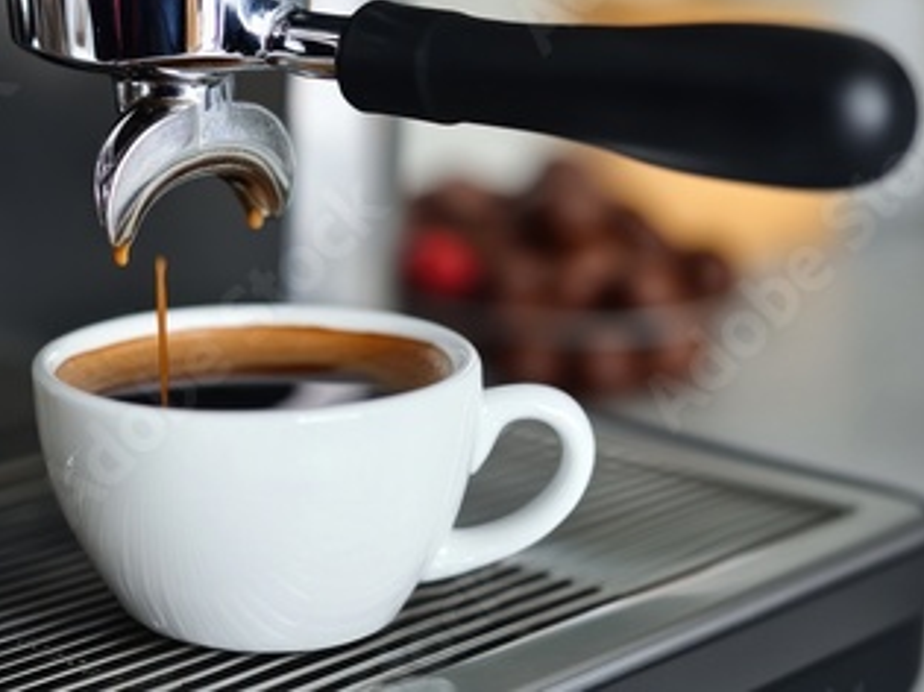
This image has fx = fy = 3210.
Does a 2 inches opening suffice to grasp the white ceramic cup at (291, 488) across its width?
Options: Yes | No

No

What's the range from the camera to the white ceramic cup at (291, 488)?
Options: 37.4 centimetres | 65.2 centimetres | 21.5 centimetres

65.2 centimetres

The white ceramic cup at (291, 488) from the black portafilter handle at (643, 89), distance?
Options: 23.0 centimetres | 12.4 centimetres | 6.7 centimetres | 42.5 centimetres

12.4 centimetres

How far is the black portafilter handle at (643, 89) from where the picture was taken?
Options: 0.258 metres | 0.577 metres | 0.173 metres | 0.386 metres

0.577 metres

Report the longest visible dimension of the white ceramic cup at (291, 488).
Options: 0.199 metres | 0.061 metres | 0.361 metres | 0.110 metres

0.110 metres

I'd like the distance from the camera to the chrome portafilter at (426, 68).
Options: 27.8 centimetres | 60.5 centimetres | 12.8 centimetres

60.5 centimetres

